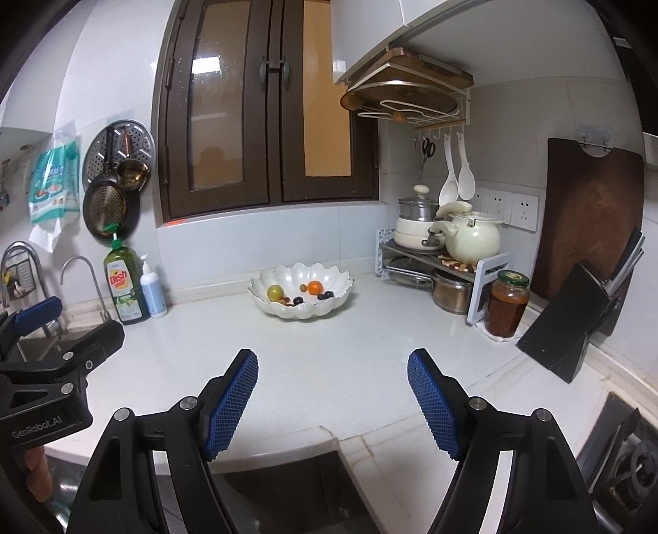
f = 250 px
Q1. Which object has the greater depth, the spot at (369,216) or the spot at (191,344)?
A1. the spot at (369,216)

Q2. Which object has the greater depth, the spot at (189,174) or the spot at (151,150)?
A2. the spot at (189,174)

Q3. Which object has the greater depth, the spot at (531,340) or the spot at (463,235)?
A3. the spot at (463,235)

Q4. Along the viewing direction, how far away is the spot at (327,369)?
A4. 44.7 cm

Q5. what's the real distance the spot at (151,150) to the spot at (369,216)
A5. 74.0 cm

Q6. How long would a straight line from the spot at (189,174) to the spot at (531,340) be?
A6. 102.3 cm

